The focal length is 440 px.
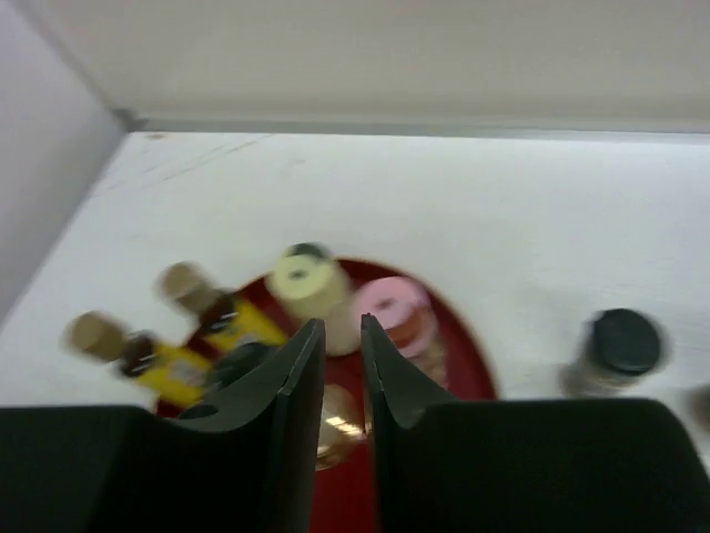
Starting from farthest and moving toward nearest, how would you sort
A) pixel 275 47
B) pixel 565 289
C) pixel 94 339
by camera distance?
pixel 275 47 > pixel 565 289 > pixel 94 339

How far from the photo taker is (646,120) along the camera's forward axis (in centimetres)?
43.7

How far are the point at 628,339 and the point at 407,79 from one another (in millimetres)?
362

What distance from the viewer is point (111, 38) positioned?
21.94 inches

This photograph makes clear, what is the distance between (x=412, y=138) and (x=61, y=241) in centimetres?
47.2

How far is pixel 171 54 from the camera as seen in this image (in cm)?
55.4

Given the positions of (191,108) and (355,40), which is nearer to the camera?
(355,40)

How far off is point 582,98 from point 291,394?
47.3cm

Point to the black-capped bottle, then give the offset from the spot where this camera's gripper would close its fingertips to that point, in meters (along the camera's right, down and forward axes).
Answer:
(622,347), offset (0.155, 0.024, 0.095)

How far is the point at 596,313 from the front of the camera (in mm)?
359

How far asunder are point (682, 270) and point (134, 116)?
75.8cm

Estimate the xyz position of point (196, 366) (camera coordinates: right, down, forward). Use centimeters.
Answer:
(-13.3, 8.0, 36.2)

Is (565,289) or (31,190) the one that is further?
(31,190)

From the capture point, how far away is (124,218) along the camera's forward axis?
55.9 cm

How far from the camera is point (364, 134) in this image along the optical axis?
0.527 meters

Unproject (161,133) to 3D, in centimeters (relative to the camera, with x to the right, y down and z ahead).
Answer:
(-28.5, -19.9, 63.1)

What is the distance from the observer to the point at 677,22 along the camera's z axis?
348 millimetres

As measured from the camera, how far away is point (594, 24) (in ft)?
1.204
